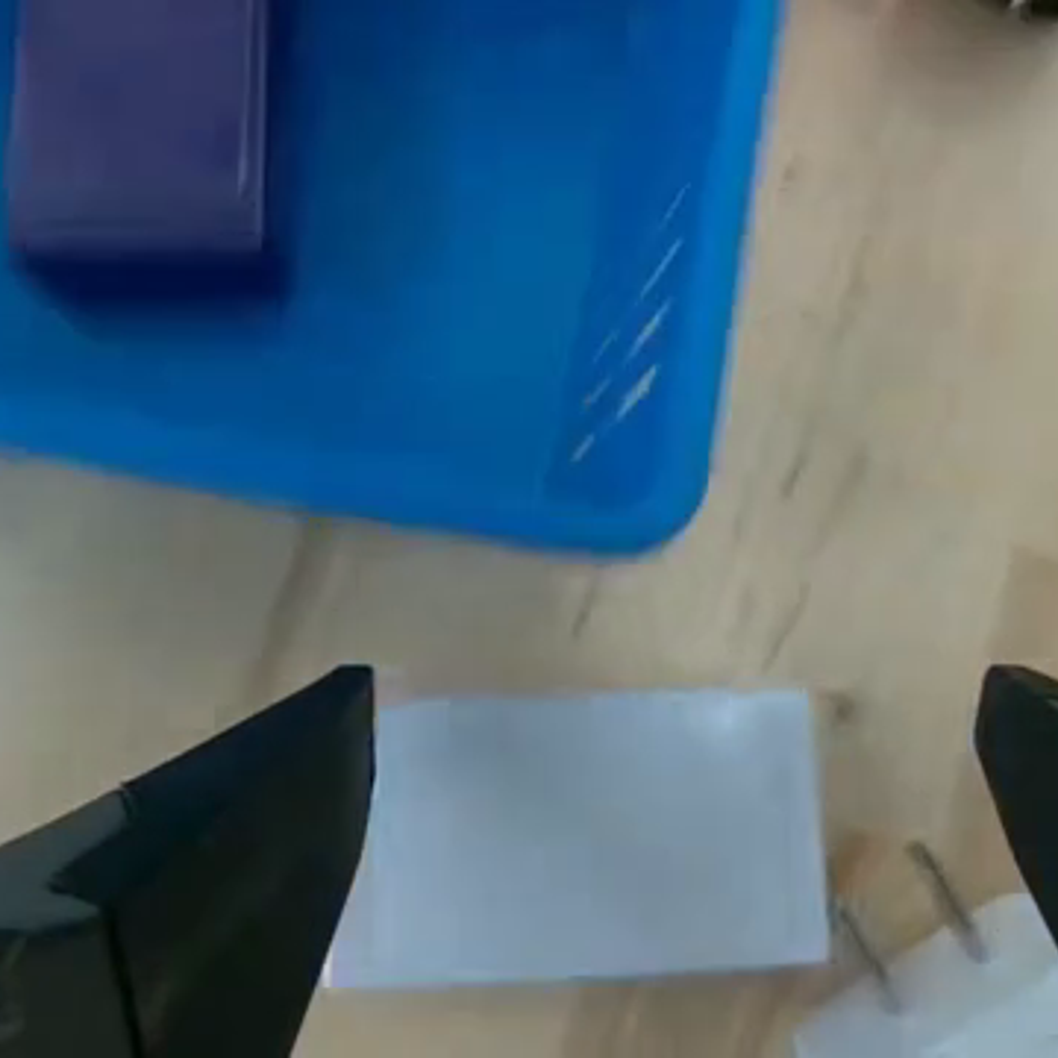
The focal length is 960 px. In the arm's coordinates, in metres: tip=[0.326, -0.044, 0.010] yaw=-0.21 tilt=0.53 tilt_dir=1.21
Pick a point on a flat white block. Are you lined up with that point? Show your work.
Flat white block: at (577, 862)
Going straight down, the gripper lands at: (654, 704)
Error right in the image: about -0.012 m
Error up in the image: about -0.022 m
Image right, in the arm's axes = (cos(yaw), sin(yaw)) = (cos(-0.21), sin(-0.21)) = (0.978, -0.208)
Image up, in the arm's axes = (-sin(yaw), cos(yaw)) = (0.208, 0.978)
Move = error right * image right + error up * image up = -0.012 * (0.978, -0.208) + (-0.022) * (0.208, 0.978) = (-0.016, -0.019) m
New position = tip + move = (0.326, -0.044) + (-0.016, -0.019) = (0.310, -0.063) m
Distance to move = sqrt((-0.016)^2 + (-0.019)^2) = 0.025 m
Lined up (within 0.02 m)? 0.025 >= 0.02, so no
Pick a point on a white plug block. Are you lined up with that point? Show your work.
White plug block: at (941, 985)
Going straight down, the gripper lands at: (654, 704)
Error right in the image: about 0.034 m
Error up in the image: about -0.037 m
Image right, in the arm's axes = (cos(yaw), sin(yaw)) = (cos(-0.21), sin(-0.21)) = (0.978, -0.208)
Image up, in the arm's axes = (-sin(yaw), cos(yaw)) = (0.208, 0.978)
Move = error right * image right + error up * image up = 0.034 * (0.978, -0.208) + (-0.037) * (0.208, 0.978) = (0.026, -0.043) m
New position = tip + move = (0.326, -0.044) + (0.026, -0.043) = (0.352, -0.087) m
Distance to move = sqrt(0.026^2 + (-0.043)^2) = 0.050 m
Lined up (within 0.02 m)? 0.050 >= 0.02, so no
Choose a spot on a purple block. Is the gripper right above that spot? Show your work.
Purple block: at (133, 133)
Going straight down, the gripper lands at: (654, 704)
Error right in the image: about -0.072 m
Error up in the image: about 0.076 m
Image right, in the arm's axes = (cos(yaw), sin(yaw)) = (cos(-0.21), sin(-0.21)) = (0.978, -0.208)
Image up, in the arm's axes = (-sin(yaw), cos(yaw)) = (0.208, 0.978)
Move = error right * image right + error up * image up = -0.072 * (0.978, -0.208) + 0.076 * (0.208, 0.978) = (-0.055, 0.089) m
New position = tip + move = (0.326, -0.044) + (-0.055, 0.089) = (0.271, 0.045) m
Distance to move = sqrt((-0.055)^2 + 0.089^2) = 0.105 m
Lined up (within 0.02 m)? 0.105 >= 0.02, so no
